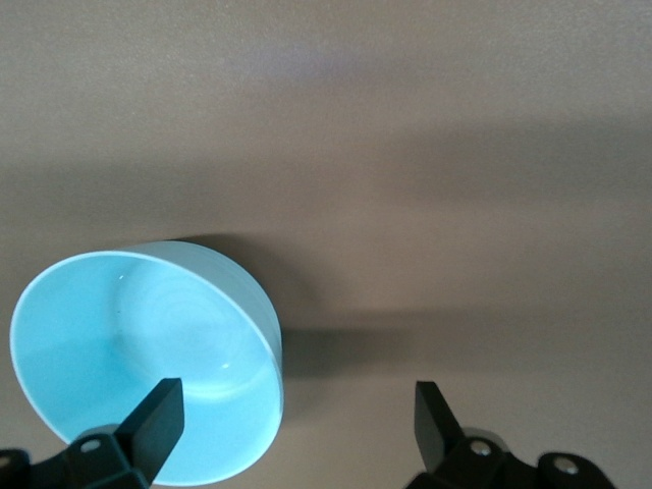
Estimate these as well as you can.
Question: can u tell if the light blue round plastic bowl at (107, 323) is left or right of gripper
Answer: left

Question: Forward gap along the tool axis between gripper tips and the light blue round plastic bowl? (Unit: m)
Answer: about 0.044 metres

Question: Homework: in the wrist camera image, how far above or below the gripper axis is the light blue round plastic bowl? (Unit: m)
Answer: 0.014 metres up

